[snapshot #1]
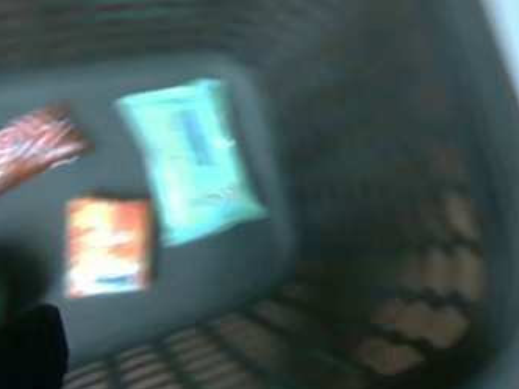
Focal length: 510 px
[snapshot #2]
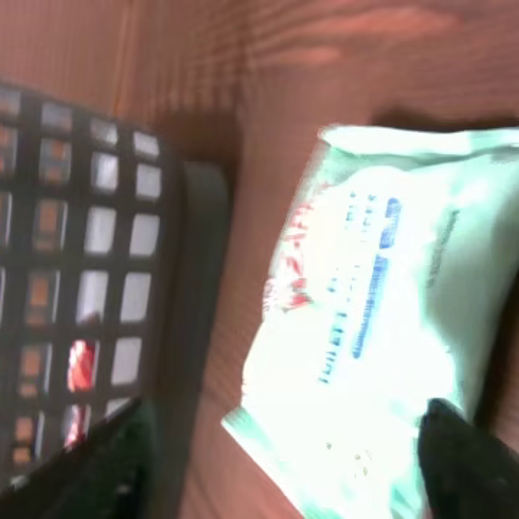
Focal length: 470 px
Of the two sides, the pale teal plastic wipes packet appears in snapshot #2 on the right.
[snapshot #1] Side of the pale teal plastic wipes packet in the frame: left.
